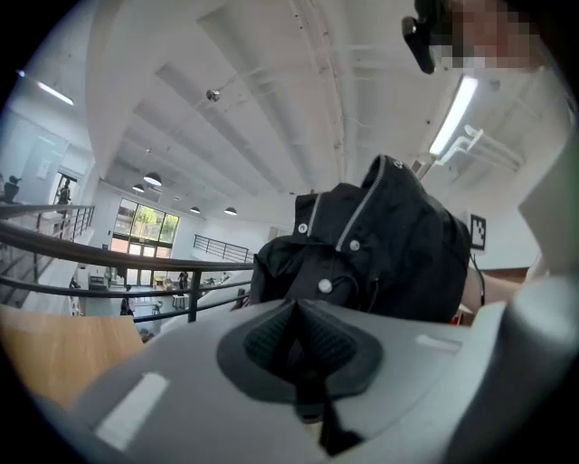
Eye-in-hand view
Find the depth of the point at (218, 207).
about 6.79 meters

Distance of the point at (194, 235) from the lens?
about 6.89 meters

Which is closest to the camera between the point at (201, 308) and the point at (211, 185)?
the point at (201, 308)

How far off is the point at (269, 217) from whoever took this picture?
about 6.10 meters

